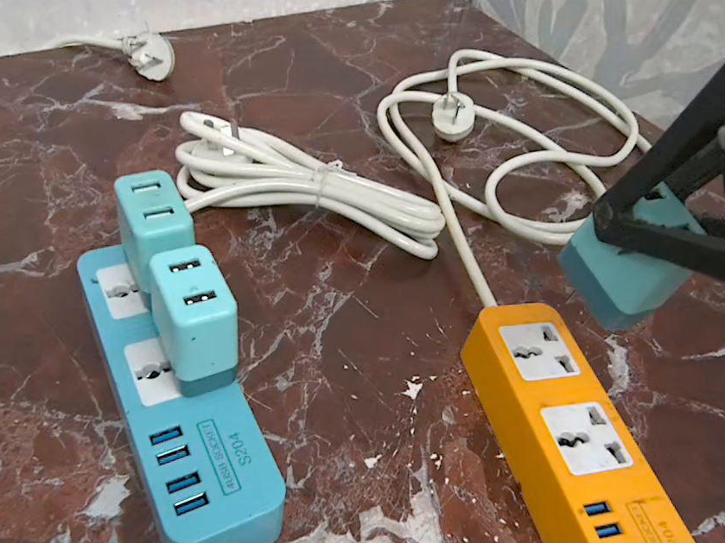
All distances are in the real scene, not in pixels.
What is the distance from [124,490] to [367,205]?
8.28 inches

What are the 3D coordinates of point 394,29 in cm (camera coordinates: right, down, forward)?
(3.1, -22.6, 63.4)

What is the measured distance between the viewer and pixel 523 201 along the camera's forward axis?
0.460 m

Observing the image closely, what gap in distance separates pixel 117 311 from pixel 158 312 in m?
0.045

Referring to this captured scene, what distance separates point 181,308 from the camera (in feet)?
0.724

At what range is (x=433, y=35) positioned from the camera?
643mm

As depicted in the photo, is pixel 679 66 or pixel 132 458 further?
pixel 679 66

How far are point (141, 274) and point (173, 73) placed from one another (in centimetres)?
29.0

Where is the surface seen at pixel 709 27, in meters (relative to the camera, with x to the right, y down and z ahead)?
(0.324, -0.210, 0.597)

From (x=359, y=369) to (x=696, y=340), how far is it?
22.8 cm

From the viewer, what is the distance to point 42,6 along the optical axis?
50.3cm

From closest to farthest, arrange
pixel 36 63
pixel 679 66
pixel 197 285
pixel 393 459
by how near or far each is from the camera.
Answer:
1. pixel 197 285
2. pixel 393 459
3. pixel 36 63
4. pixel 679 66

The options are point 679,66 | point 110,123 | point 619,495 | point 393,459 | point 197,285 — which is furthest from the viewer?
point 679,66

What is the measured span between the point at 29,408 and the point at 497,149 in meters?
0.393

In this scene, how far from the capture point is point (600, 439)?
10.70 inches

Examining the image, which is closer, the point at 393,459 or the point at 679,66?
the point at 393,459

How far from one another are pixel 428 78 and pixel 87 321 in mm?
374

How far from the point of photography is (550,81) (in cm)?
59.9

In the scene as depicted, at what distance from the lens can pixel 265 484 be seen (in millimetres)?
223

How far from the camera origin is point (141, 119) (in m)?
0.440

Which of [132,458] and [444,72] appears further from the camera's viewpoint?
[444,72]

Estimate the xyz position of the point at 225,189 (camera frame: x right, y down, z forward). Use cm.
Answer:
(-8.5, -4.5, 36.4)

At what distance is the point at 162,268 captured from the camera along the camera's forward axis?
23.3cm
